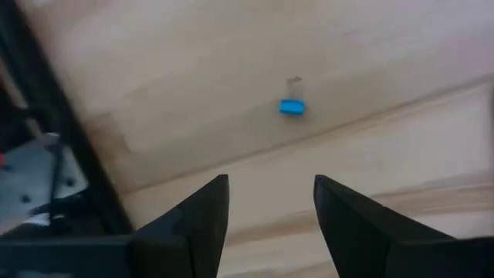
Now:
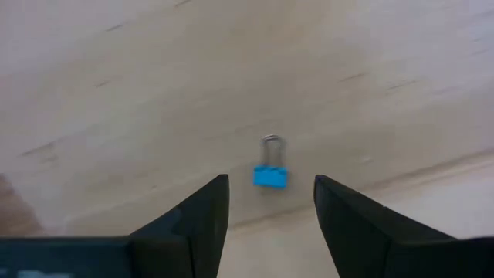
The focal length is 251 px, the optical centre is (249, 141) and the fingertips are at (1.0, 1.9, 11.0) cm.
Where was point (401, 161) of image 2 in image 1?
[396, 93]
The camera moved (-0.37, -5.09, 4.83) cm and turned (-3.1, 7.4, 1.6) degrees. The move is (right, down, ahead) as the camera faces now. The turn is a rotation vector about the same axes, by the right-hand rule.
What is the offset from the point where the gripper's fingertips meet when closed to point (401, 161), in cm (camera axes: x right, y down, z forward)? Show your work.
In image 1: (396, 93)
Lens distortion: small
Corrected for the turn = (396, 93) rotated by (3.1, -7.4, -1.6) degrees = (355, 79)
Shift in y = 79 − 161 = -82 px
Pixels from centre = 79 − 141 = -62 px
Depth = (focal length × move down − pixels from centre × move ahead) / shift = (251 × (-5.09) − (-62) × 4.83) / (-82) = (-1277.59 − (-299.46)) / (-82) = -978.13 / (-82) = 11.9 cm
Right of the camera = (x − centre x) × depth / focal length = (401 − 249) × 11.9 / 251 = 7.2 cm
Down from the camera = (y − centre y) × depth / focal length = (161 − 141) × 11.9 / 251 = 0.9 cm
Offset = (right, down, depth) − fingertips = (7.2, 0.9, 11.9) − (1.0, 1.9, 11.0) = (6.2, -1.0, 0.9) cm
Between the fingers? no
